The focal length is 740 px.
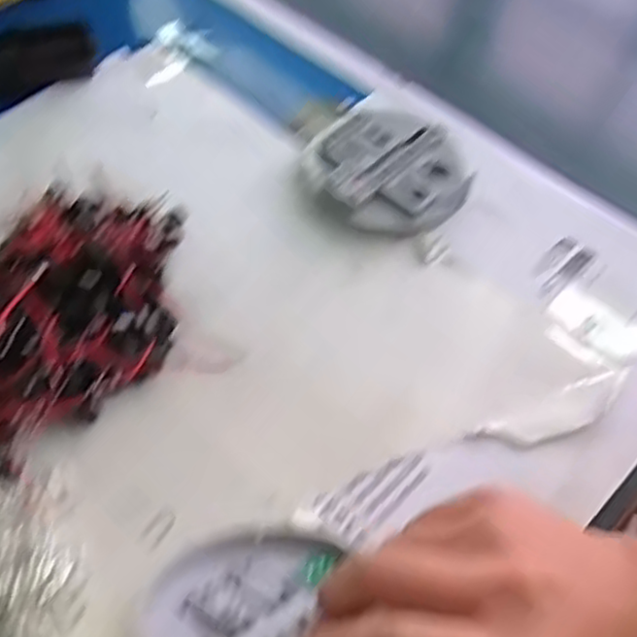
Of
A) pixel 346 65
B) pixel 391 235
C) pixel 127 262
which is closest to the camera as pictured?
pixel 127 262

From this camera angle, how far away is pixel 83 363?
15.01 inches

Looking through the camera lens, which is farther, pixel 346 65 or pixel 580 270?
pixel 346 65

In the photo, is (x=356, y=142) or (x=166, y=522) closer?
(x=166, y=522)

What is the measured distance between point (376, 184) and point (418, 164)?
3.3 cm

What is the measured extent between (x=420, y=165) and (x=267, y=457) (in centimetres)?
20.9

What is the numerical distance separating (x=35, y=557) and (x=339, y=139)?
0.990 ft

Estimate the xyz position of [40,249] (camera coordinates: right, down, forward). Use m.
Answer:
(-0.153, -0.038, 0.393)

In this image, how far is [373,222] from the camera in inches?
18.05

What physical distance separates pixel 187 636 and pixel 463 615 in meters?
0.116

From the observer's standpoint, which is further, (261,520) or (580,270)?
(580,270)

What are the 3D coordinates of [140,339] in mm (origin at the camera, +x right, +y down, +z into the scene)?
(-99, 11, 401)

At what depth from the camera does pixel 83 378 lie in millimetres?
381

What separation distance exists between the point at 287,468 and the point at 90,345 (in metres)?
0.126

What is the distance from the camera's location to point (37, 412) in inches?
14.02

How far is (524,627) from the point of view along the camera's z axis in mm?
243

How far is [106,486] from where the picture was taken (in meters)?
0.367

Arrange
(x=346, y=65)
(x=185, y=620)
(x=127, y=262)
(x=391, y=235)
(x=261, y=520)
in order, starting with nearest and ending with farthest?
(x=185, y=620)
(x=261, y=520)
(x=127, y=262)
(x=391, y=235)
(x=346, y=65)

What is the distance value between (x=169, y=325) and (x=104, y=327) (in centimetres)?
4.0

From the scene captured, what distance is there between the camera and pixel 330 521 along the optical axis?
0.364 m

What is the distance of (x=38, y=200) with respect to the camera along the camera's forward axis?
1.492ft

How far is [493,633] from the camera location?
24.2cm

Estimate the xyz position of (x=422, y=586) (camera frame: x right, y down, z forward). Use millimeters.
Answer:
(35, 90, 257)
